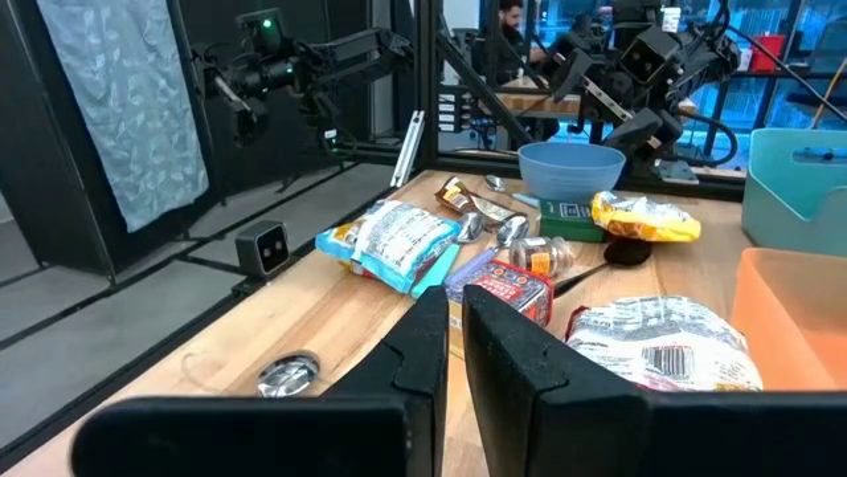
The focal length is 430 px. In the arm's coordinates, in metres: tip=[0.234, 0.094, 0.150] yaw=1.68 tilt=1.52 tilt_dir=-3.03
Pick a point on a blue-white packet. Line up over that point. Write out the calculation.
Blue-white packet: at (397, 239)
Going straight down, the gripper lands: below the picture
Gap right in the picture ~ -0.039 m
Gap up in the picture ~ 0.297 m
Picture right, in the arm's axes = (cos(yaw), sin(yaw)) = (cos(1.68), sin(1.68)) = (-0.109, 0.994)
Picture up, in the arm's axes = (-sin(yaw), cos(yaw)) = (-0.994, -0.109)
Move = gap right * picture right + gap up * picture up = -0.039 * (-0.109, 0.994) + 0.297 * (-0.994, -0.109) = (-0.291, -0.071) m
Target = tip + move = (0.234, 0.094) + (-0.291, -0.071) = (-0.057, 0.023) m
Distance to move = sqrt((-0.291)**2 + (-0.071)**2) = 0.300 m
Lined up already (within 0.02 m)? 0.300 >= 0.02, so no
